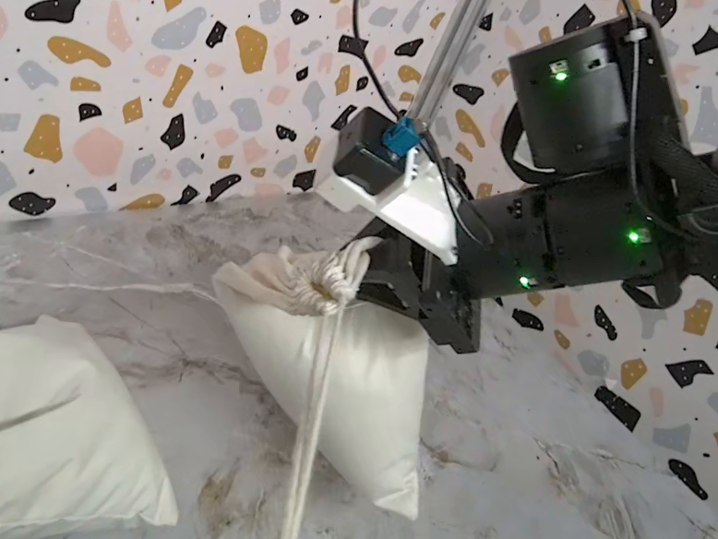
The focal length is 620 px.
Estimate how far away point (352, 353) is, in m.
0.401
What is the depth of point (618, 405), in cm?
79.0
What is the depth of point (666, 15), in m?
0.714
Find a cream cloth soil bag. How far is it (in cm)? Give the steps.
Pixel: (286, 289)
Edge pixels: (284, 247), (417, 500)
Size in pixels = sqrt((417 - 284)^2 + (500 - 247)^2) = 286 px
Actual size: about 19.9 cm
Distance = focal length * actual size / size in pixels = 620 * 19.9 / 286 = 43.1 cm
